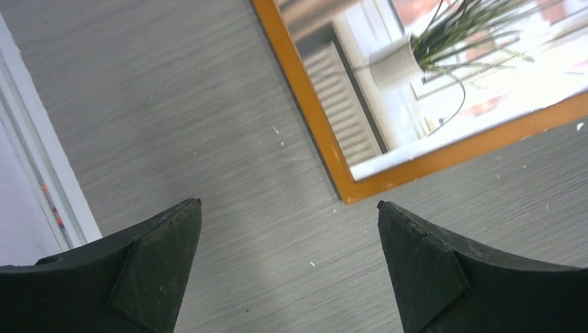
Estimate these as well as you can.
Pixel 370,39 has a depth from the camera of 356 mm.
Pixel 361,66 appears at a camera distance of 357 mm.
Pixel 432,168 has a depth from the camera of 357 mm.
